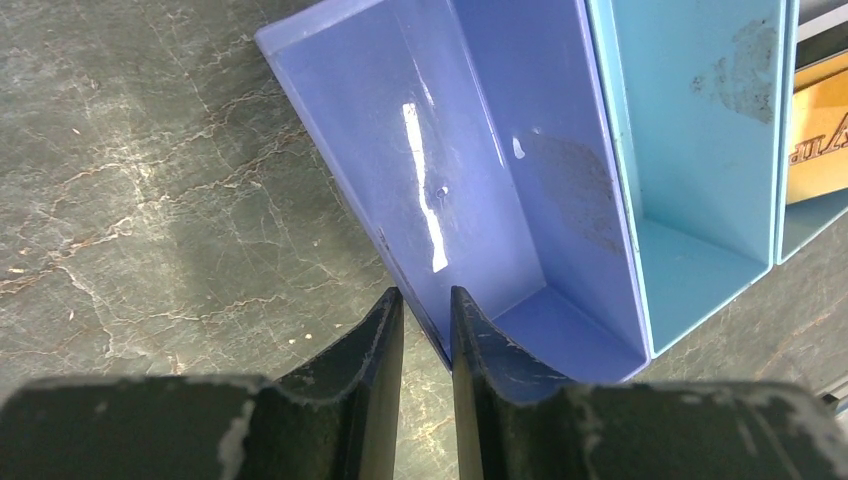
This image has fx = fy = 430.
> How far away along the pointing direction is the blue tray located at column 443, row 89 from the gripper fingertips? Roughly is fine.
75mm
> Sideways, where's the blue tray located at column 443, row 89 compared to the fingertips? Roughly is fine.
7mm right
